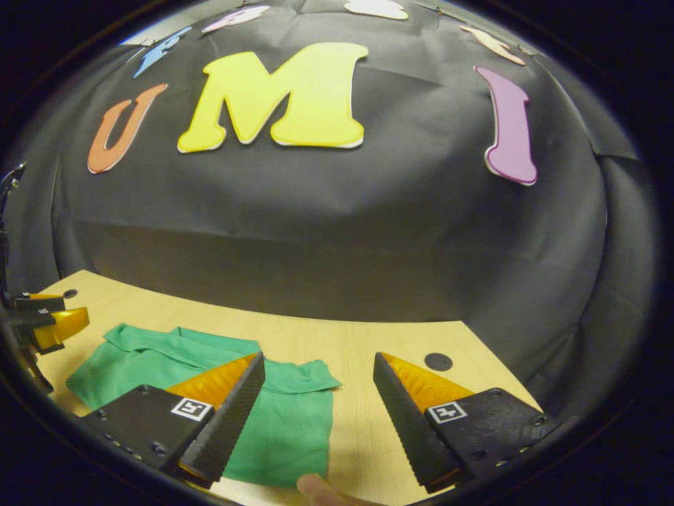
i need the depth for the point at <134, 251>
Depth: 34.8 centimeters.
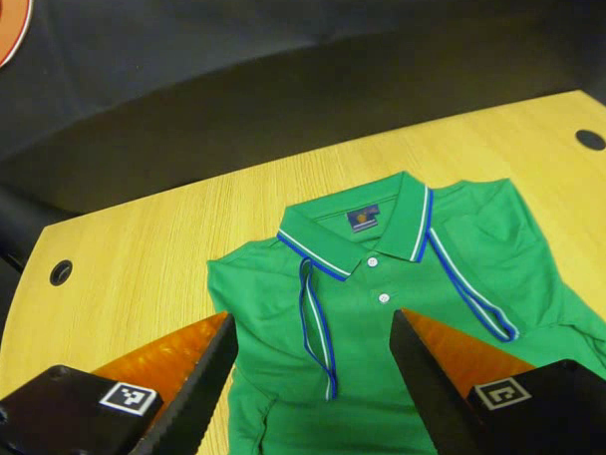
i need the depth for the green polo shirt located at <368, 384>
Depth: 21.1 centimeters.
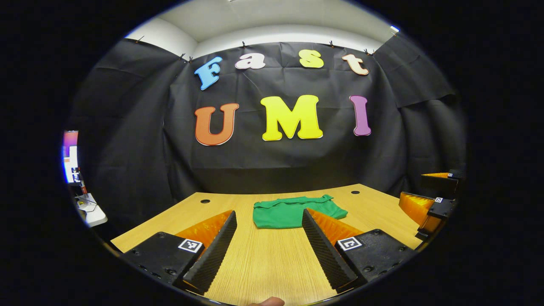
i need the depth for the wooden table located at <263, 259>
Depth: 24.0 centimeters.
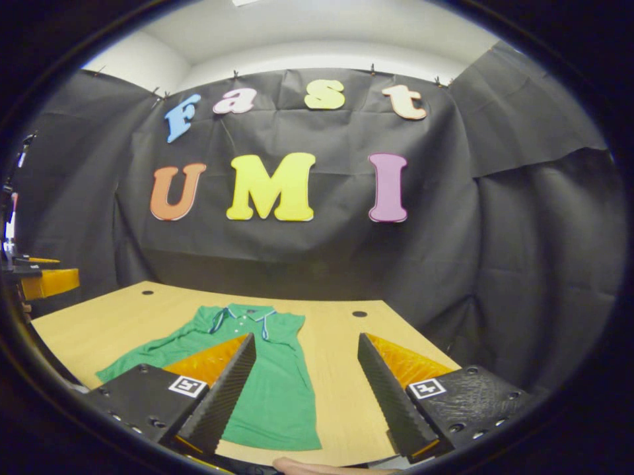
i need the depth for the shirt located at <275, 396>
Depth: 27.5 centimeters.
